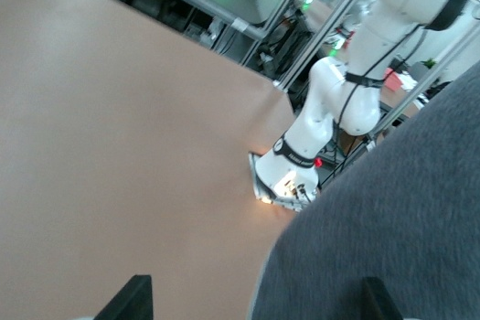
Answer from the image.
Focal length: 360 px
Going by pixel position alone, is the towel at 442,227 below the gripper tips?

no

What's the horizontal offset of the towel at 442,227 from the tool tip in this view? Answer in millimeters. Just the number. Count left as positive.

-78

